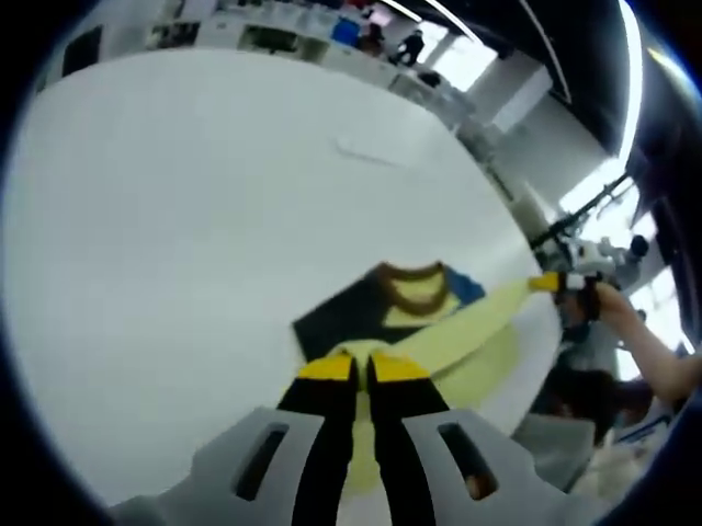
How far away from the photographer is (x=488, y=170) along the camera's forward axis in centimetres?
431.4

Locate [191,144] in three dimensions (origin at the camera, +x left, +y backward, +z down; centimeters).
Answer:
(23.7, -23.6, -15.7)

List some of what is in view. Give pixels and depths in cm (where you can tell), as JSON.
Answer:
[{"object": "white table", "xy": [197, 241], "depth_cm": 19.0}, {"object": "garment", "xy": [440, 329]}]

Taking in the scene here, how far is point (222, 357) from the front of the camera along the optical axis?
0.154 m

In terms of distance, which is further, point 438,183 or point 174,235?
point 438,183

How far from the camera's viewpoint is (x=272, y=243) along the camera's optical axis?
0.765ft

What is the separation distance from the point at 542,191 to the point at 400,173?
4772mm

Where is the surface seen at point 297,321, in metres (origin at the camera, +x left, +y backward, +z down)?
(0.056, -0.200, 0.060)

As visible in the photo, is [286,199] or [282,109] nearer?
[286,199]

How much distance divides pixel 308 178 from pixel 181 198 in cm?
17.6

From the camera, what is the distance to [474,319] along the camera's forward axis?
21.0cm

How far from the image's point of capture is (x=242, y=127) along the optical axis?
11.83 inches

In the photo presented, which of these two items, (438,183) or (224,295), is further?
(438,183)

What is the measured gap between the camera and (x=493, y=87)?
2.887 metres

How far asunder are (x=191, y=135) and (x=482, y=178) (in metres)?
0.928

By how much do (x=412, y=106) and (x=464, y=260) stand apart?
0.833 meters

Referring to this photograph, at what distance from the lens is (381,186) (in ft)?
1.270

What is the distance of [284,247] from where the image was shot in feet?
0.784
